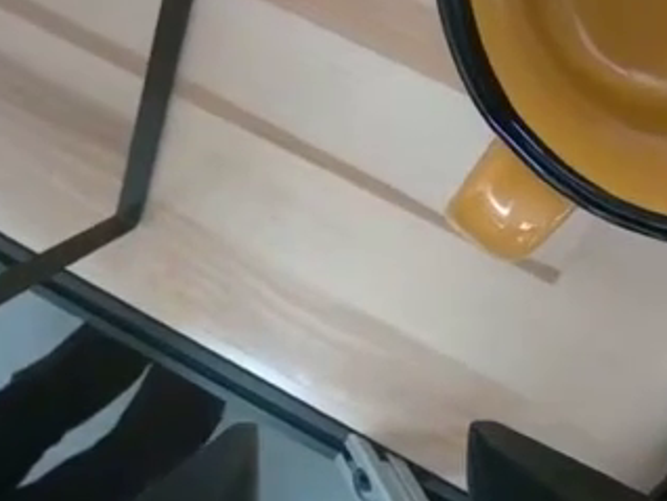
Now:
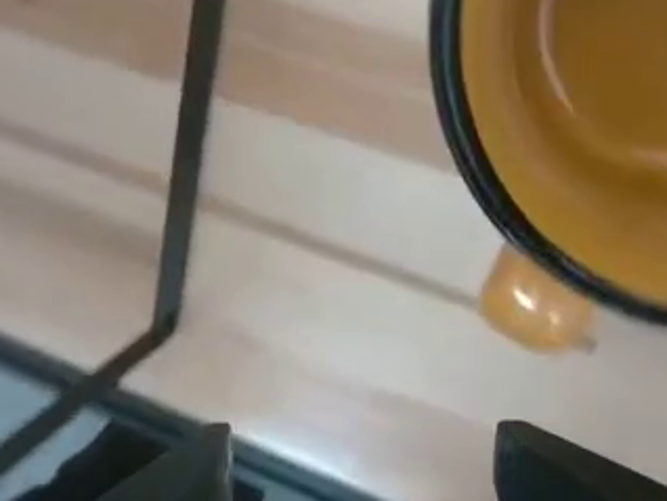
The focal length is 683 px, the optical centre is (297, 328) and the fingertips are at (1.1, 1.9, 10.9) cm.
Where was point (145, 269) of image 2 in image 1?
[114, 154]
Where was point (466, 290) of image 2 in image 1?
[443, 208]
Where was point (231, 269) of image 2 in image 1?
[206, 164]
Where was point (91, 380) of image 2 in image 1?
[38, 261]
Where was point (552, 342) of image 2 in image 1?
[518, 246]
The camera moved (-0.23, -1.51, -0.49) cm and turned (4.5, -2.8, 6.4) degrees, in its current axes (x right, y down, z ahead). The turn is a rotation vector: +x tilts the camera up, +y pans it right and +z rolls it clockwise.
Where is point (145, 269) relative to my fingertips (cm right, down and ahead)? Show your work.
Match in image 1: (114, 154)
Lens distortion: small
Corrected for the turn = (114, 154) rotated by (-4.5, 2.8, -6.4) degrees = (137, 231)
Shift in y = 231 − 269 = -38 px
Pixels from centre = 231 − 328 = -97 px
Depth = (focal length × move down − pixels from centre × move ahead) / shift = (683 × (-1.51) − (-97) × (-0.49)) / (-38) = (-1031.33 − 47.53) / (-38) = -1078.86 / (-38) = 28.4 cm
Right of the camera = (x − centre x) × depth / focal length = (145 − 297) × 28.4 / 683 = -6.3 cm
Down from the camera = (y − centre y) × depth / focal length = (269 − 328) × 28.4 / 683 = -2.5 cm
From the fingertips = (right, down, depth) − fingertips = (-6.3, -2.5, 28.4) − (1.1, 1.9, 10.9) = (-7.4, -4.4, 17.5) cm
Between the fingers? no
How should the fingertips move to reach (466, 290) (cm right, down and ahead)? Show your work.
Match in image 1: (443, 208)
Lens distortion: small
Corrected for the turn = (443, 208) rotated by (-4.5, 2.8, -6.4) degrees = (465, 244)
Shift in y = 244 − 290 = -46 px
Pixels from centre = 244 − 328 = -84 px
Depth = (focal length × move down − pixels from centre × move ahead) / shift = (683 × (-1.51) − (-84) × (-0.49)) / (-46) = (-1031.33 − 41.16) / (-46) = -1072.49 / (-46) = 23.3 cm
Right of the camera = (x − centre x) × depth / focal length = (466 − 297) × 23.3 / 683 = 5.8 cm
Down from the camera = (y − centre y) × depth / focal length = (290 − 328) × 23.3 / 683 = -1.3 cm
From the fingertips = (right, down, depth) − fingertips = (5.8, -1.3, 23.3) − (1.1, 1.9, 10.9) = (4.7, -3.2, 12.4) cm
Between the fingers? no
